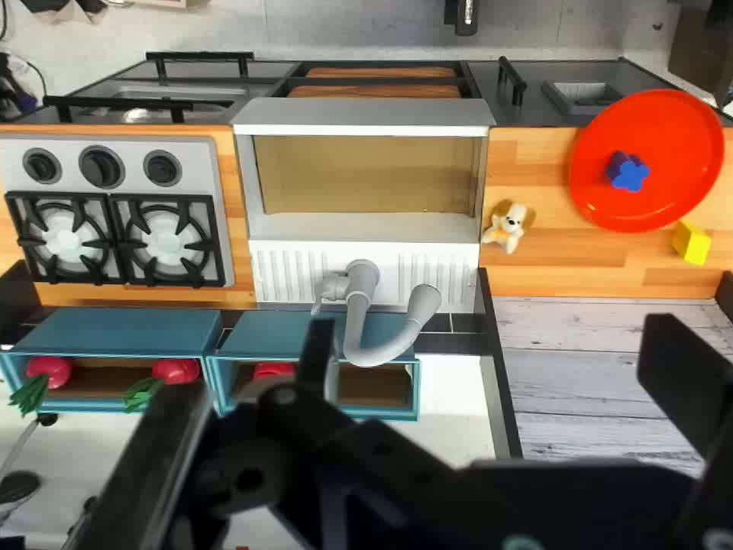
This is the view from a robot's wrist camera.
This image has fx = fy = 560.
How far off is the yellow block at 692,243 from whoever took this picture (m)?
0.722 meters
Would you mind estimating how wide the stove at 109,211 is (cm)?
30.4 centimeters
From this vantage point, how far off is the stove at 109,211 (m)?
0.773 meters
